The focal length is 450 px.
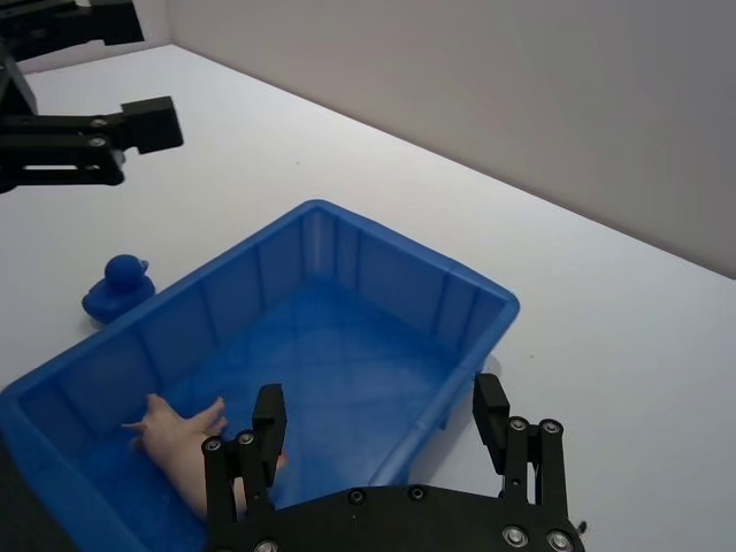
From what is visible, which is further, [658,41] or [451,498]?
[658,41]

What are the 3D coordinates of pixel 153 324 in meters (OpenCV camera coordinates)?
(-0.124, 0.028, 0.265)

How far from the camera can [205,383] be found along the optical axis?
0.303 meters

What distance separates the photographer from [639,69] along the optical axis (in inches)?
15.91

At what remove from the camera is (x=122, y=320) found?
252 mm

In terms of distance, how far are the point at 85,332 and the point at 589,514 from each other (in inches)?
14.10

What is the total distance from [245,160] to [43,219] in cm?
21.3

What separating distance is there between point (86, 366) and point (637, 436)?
34.2cm

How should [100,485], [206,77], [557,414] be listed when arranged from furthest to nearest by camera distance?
1. [206,77]
2. [557,414]
3. [100,485]

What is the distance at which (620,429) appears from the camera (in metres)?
0.305

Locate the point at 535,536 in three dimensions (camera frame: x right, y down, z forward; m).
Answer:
(0.038, 0.058, 0.100)

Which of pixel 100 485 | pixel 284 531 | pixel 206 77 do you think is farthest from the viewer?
pixel 206 77

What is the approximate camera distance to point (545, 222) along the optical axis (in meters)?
0.483

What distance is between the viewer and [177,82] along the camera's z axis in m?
0.681

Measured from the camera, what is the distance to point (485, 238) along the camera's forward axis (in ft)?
1.495

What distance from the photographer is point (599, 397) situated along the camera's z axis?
323 mm

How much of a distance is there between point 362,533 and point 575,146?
47.6cm

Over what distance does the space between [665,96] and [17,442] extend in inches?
20.67

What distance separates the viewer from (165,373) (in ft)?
0.944

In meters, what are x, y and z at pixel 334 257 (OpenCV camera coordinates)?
(-0.025, -0.016, 0.369)

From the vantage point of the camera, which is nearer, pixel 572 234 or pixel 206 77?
pixel 572 234

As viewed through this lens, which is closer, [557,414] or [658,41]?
[557,414]

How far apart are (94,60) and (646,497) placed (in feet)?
2.952
